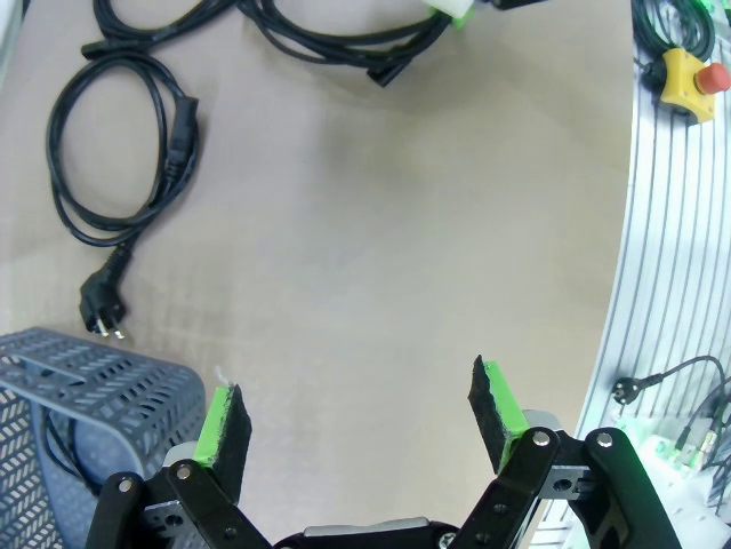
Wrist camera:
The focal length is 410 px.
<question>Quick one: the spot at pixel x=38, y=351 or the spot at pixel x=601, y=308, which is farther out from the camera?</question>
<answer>The spot at pixel x=601, y=308</answer>
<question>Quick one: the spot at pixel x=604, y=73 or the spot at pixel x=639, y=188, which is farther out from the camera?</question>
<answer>The spot at pixel x=639, y=188</answer>
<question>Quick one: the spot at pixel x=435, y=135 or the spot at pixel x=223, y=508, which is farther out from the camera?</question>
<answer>The spot at pixel x=435, y=135</answer>
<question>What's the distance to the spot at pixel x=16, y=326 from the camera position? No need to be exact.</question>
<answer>298 millimeters</answer>
